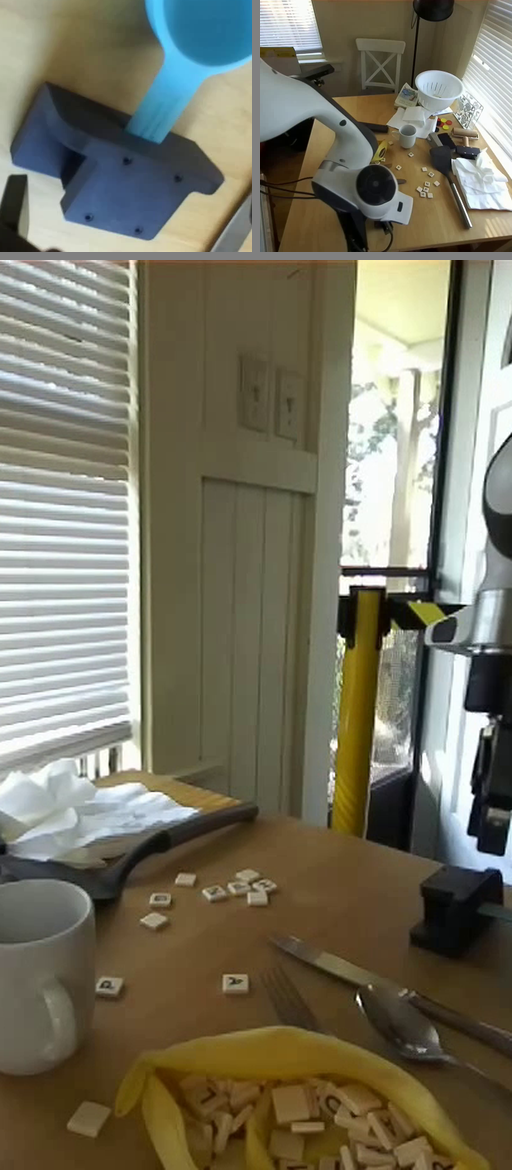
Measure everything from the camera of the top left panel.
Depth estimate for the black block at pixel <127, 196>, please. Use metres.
0.194
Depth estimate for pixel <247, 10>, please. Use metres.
0.204
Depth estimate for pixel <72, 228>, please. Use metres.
0.245
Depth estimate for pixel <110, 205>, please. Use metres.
0.194
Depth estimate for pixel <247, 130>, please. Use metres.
0.268
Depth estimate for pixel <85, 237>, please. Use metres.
0.252
